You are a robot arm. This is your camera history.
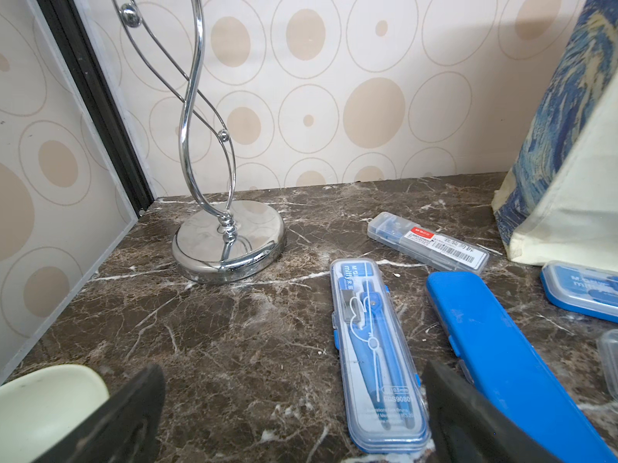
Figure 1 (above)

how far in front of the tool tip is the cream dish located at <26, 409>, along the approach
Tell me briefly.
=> 3.2 centimeters.
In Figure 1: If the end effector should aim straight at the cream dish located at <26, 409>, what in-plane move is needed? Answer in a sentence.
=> 16.1 centimeters left and 7.2 centimeters down should do it.
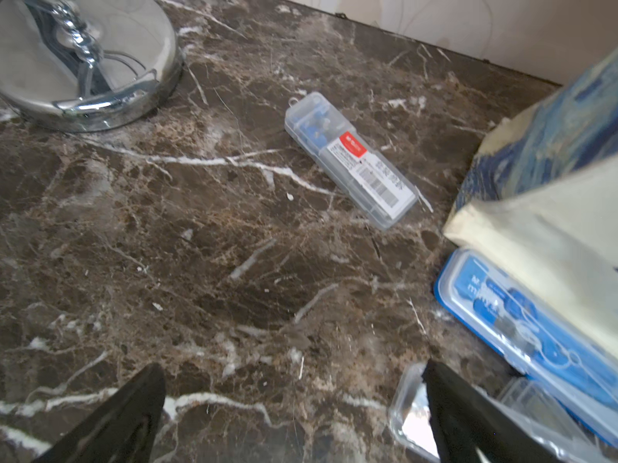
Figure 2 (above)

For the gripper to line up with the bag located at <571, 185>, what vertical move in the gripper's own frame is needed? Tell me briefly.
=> 4.8 centimeters up relative to the gripper axis.
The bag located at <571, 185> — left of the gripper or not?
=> nope
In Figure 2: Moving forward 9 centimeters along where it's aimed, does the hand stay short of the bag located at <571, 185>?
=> nope
